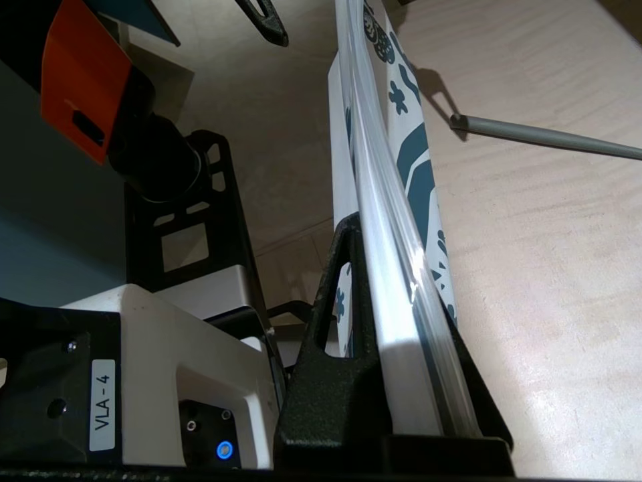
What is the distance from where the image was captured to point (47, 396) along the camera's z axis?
0.195 metres

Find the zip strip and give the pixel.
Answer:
[385,221]

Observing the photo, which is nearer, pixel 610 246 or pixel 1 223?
pixel 610 246

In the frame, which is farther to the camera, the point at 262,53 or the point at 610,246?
the point at 262,53

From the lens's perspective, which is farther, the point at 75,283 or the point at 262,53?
the point at 262,53

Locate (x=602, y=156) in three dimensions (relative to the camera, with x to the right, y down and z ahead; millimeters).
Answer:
(188, -56, 281)

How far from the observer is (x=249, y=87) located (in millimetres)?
1590

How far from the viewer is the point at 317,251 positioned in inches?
47.08

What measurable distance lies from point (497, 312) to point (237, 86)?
1545mm

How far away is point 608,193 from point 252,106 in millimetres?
1409

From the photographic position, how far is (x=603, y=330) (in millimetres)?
237

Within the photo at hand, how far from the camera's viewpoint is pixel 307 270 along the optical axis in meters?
1.179

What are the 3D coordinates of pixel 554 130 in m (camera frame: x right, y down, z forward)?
(0.161, -0.076, 0.292)

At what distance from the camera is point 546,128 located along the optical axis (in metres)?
0.302

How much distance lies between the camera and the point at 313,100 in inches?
57.17

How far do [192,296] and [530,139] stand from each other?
0.367m

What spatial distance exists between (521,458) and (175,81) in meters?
1.843

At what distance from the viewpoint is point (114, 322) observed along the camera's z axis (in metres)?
0.221
